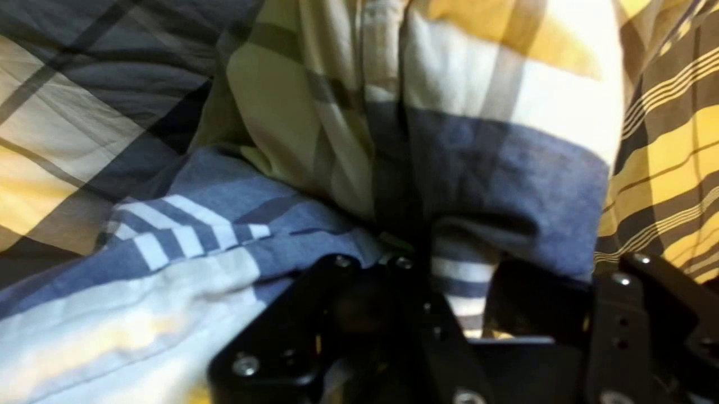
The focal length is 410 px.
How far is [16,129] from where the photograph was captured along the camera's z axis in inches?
7.58

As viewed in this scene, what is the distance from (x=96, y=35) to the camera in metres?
0.17

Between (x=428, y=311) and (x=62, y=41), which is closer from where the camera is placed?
(x=428, y=311)

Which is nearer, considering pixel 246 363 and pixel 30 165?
pixel 246 363

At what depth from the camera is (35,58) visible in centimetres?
17.5

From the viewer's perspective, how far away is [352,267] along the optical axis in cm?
11.9

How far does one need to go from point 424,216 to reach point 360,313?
0.110 ft

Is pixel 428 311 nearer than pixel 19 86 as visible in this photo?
Yes

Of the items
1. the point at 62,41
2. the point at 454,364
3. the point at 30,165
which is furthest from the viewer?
the point at 30,165

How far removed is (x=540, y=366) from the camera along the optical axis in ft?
0.28

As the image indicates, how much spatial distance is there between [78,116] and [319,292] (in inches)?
6.49

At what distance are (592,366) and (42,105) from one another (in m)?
0.23

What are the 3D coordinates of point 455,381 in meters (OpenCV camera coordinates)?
(0.016, 0.031, 0.073)

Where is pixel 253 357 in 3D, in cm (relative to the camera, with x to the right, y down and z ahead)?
(-2.3, 3.3, 8.7)

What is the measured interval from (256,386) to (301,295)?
28 mm

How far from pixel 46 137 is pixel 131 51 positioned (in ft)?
0.21

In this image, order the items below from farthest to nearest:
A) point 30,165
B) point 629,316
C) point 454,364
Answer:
1. point 30,165
2. point 629,316
3. point 454,364

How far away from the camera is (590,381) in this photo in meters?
0.07

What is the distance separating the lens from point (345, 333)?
10.1 centimetres

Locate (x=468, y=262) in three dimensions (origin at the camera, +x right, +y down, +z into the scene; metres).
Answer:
(0.029, 0.016, 0.114)

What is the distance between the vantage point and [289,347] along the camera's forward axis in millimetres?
91

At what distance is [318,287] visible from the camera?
10.9cm

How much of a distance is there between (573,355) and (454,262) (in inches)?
1.59
